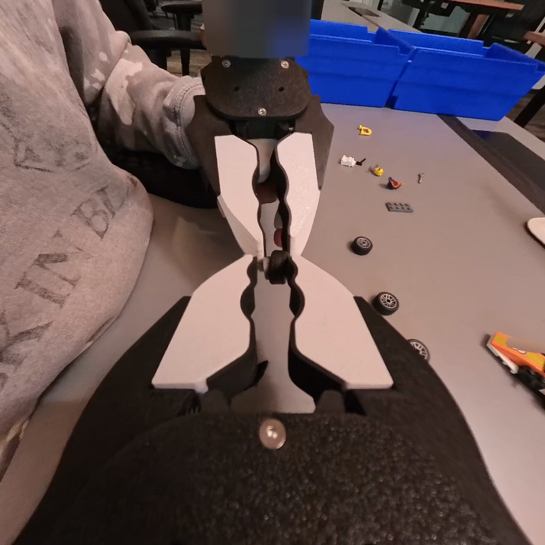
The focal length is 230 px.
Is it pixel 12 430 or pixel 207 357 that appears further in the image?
pixel 12 430

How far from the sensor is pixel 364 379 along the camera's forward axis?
0.064 m

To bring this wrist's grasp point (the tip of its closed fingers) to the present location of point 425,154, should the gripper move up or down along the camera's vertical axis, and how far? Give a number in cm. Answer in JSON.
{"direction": "up", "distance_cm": 20.5}

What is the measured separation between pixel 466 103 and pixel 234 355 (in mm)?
751

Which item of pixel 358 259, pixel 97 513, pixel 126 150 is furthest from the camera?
pixel 126 150

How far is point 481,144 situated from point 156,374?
664mm

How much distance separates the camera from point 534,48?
3153 mm

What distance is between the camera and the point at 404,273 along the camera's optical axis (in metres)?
0.244

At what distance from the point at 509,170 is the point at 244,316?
56.9cm

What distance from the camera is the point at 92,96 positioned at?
0.823 feet

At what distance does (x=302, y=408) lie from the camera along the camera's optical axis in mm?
162

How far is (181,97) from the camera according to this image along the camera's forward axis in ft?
0.740

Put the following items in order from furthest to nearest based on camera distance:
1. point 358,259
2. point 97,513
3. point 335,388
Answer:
1. point 358,259
2. point 335,388
3. point 97,513

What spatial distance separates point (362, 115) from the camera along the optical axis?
0.492 meters

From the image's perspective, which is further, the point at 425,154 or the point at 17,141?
the point at 425,154

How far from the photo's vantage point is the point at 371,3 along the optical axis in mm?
3761

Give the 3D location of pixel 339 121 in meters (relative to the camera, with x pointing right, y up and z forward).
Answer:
(0.135, 0.307, 0.463)

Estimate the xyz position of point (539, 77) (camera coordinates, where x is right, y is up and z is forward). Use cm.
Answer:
(54.6, 39.9, 46.7)

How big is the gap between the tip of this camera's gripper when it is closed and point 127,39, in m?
0.333

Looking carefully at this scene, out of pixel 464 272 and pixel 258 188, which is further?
pixel 464 272

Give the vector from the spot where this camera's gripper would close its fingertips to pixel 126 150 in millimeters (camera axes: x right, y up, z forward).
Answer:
(-190, 151, 154)

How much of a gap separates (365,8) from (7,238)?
1.786 meters

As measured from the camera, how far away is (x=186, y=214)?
267mm

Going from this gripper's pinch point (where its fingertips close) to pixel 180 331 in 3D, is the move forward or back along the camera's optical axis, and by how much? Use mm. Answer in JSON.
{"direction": "back", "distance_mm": 66}

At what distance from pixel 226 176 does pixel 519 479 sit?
0.274m

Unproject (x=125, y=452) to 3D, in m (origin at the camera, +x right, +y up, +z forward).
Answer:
(-0.030, -0.037, 0.047)

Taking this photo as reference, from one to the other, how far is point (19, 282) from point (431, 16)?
5088mm
